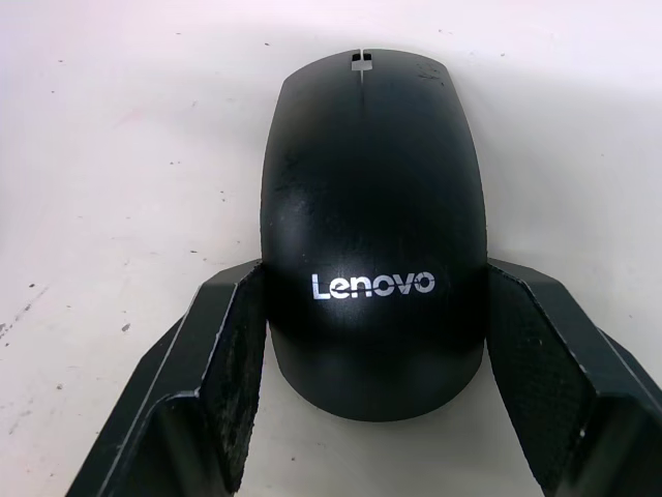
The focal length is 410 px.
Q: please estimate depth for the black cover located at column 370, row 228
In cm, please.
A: 8.9
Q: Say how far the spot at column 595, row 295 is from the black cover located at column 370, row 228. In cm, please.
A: 6.1
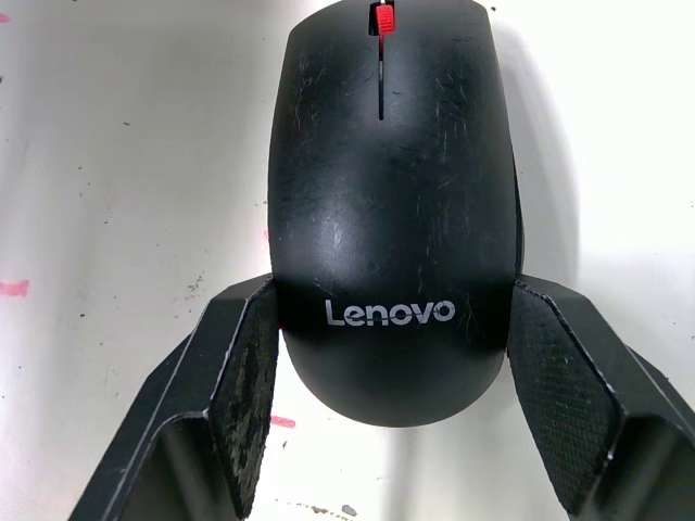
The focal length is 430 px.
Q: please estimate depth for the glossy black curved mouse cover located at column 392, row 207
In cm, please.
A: 8.5
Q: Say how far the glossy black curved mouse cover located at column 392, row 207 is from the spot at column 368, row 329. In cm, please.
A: 2.4
